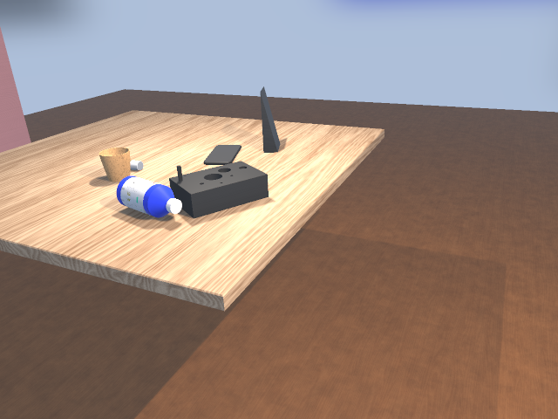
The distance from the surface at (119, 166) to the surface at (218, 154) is 28.6 centimeters.
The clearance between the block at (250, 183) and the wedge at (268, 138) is 23.5 centimeters.
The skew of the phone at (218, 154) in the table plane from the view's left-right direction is 83 degrees.
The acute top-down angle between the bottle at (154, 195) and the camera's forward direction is 51 degrees.
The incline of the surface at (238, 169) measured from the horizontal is 3 degrees.
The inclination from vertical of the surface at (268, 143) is 1 degree.
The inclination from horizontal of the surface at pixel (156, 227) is 0 degrees.
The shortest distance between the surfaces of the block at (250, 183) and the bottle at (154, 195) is 1.4 centimeters.
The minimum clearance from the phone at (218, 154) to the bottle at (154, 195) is 25.5 centimeters.
